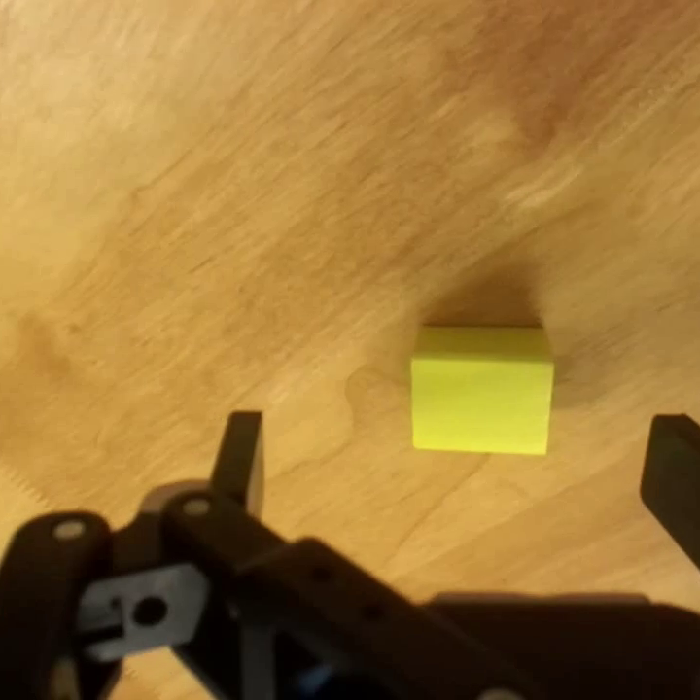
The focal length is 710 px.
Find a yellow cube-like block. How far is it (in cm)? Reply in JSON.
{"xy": [481, 367], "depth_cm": 17.4}
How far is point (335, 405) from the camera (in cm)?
22.3
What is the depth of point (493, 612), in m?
0.093
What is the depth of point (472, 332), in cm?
19.4
